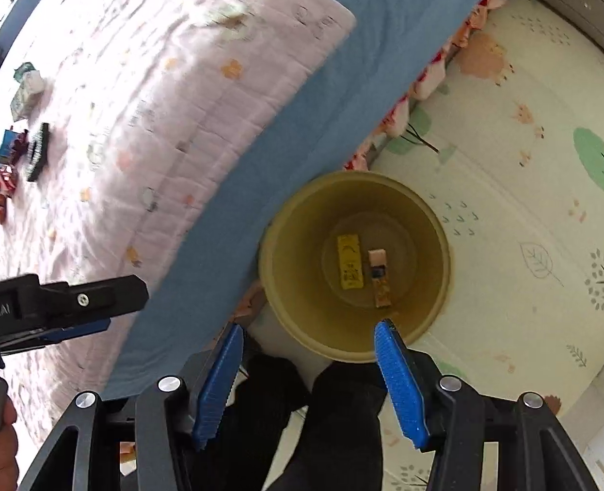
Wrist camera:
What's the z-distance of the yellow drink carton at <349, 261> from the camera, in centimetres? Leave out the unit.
65.5
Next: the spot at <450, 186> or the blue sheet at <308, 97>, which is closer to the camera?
blue sheet at <308, 97>
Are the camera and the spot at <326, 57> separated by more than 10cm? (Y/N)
Y
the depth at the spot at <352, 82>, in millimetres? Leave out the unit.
302
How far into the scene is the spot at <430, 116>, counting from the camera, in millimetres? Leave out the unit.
630
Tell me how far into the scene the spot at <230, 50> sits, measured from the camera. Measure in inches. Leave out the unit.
8.0
